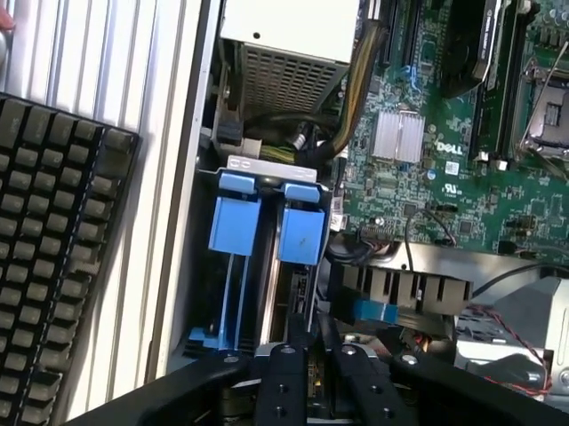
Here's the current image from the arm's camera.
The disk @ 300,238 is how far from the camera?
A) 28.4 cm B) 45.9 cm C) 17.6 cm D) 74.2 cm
C)

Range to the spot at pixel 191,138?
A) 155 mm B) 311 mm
A)

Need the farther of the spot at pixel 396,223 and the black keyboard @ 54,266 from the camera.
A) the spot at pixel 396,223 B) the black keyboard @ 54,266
A)

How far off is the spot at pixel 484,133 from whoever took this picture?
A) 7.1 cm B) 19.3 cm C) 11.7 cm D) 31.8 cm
D)

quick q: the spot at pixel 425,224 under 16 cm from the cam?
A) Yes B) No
B)

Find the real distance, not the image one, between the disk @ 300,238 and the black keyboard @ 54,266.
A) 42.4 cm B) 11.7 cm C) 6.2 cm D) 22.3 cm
D)

